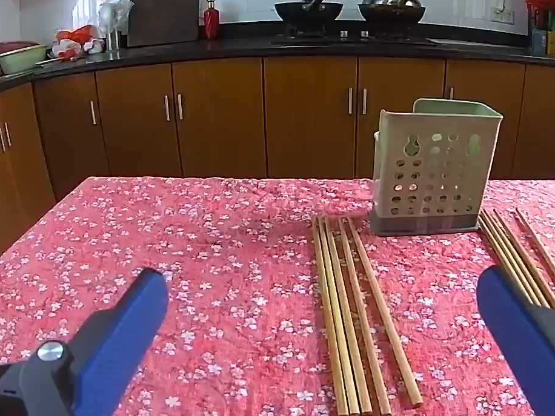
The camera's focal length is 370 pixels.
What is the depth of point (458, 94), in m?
1.518
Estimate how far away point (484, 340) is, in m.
0.260
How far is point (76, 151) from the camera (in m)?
1.478
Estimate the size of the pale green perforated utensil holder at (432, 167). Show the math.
True size ~ 15.6 cm
Edges: (434, 233), (439, 99)
Size in the image = sqrt((439 - 434)**2 + (233 - 99)**2) = 134 px
